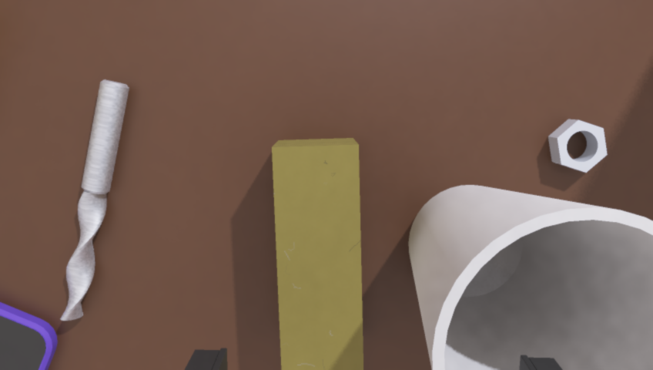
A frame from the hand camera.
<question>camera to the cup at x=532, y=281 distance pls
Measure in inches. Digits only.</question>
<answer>9.5</answer>
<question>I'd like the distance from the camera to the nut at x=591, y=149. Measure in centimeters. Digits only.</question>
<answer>24.8</answer>
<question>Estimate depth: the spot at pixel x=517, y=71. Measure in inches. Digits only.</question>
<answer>9.8</answer>
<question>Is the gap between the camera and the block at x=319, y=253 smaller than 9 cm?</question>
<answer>No.</answer>
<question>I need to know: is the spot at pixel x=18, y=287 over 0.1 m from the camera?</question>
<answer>Yes.</answer>
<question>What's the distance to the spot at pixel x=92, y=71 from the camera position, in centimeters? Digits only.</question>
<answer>24.6</answer>
